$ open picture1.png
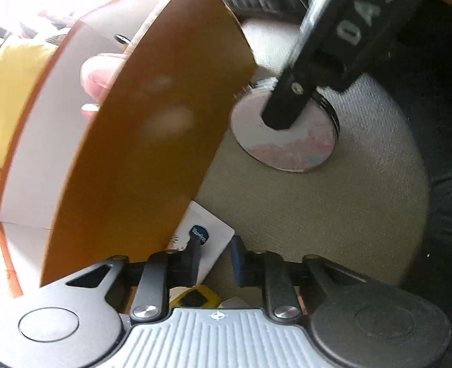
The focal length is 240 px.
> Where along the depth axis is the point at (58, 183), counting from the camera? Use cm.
The camera is 28.9 centimetres from the point at (58, 183).
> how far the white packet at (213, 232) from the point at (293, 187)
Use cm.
Around 6.7 centimetres.
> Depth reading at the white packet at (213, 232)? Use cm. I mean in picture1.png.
Around 17.4 centimetres.
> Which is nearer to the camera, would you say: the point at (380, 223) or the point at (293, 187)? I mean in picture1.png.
the point at (380, 223)
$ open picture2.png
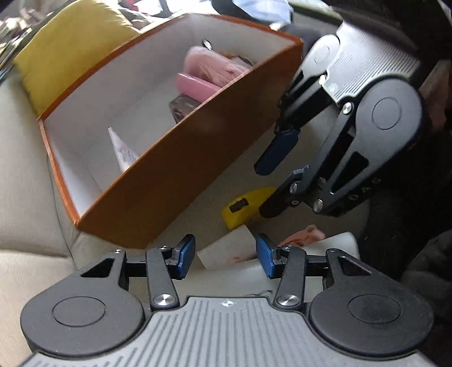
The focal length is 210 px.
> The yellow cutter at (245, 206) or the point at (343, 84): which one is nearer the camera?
It looks like the point at (343, 84) is nearer.
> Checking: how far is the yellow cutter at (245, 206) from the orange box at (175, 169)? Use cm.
Somewhere around 7.8 centimetres.
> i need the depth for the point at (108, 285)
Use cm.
6.1 centimetres from the camera.
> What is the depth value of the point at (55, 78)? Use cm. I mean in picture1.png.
Estimated at 23.3 centimetres.
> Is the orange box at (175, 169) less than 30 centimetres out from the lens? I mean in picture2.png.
Yep.
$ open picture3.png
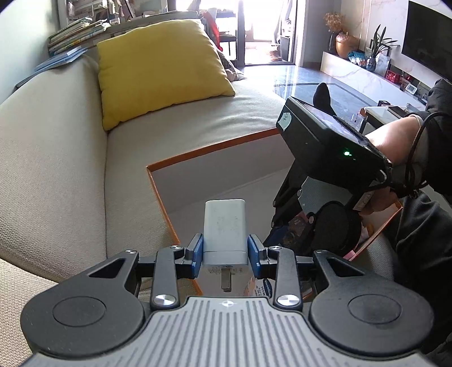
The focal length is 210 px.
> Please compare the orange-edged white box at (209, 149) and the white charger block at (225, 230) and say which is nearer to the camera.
Going with the white charger block.
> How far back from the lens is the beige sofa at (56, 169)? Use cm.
I'd say 28.3 centimetres.
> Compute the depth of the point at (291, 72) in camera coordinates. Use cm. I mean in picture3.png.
I'd estimate 225.6 centimetres.
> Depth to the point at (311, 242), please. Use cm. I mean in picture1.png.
About 14.5 centimetres from the camera.
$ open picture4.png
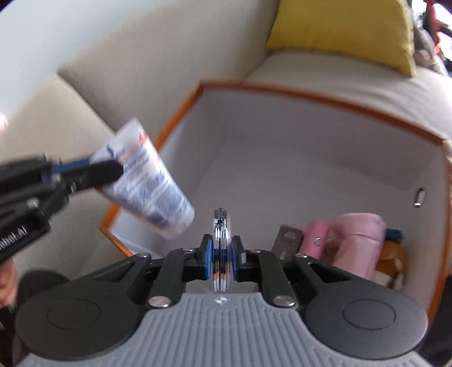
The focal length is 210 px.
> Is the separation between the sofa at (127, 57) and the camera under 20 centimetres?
Nope.
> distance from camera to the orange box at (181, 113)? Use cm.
I'd say 23.3 centimetres.
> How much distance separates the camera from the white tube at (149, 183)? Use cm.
It's roughly 15.1 centimetres from the lens.
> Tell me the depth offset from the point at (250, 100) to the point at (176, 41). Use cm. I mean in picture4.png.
Depth difference is 14.3 centimetres.
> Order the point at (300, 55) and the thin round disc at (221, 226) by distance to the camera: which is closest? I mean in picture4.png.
That would be the thin round disc at (221, 226).
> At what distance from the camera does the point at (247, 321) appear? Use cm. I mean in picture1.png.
Maybe 5.6 centimetres.
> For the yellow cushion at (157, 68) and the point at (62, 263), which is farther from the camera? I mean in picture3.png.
The yellow cushion at (157, 68) is farther.
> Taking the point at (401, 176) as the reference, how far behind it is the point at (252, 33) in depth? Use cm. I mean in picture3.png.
Depth difference is 255.9 centimetres.
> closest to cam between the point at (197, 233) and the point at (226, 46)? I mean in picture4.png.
The point at (197, 233) is the nearer one.
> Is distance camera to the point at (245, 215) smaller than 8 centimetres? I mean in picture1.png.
Nope.
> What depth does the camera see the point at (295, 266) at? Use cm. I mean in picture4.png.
Somewhere near 7.9 centimetres.
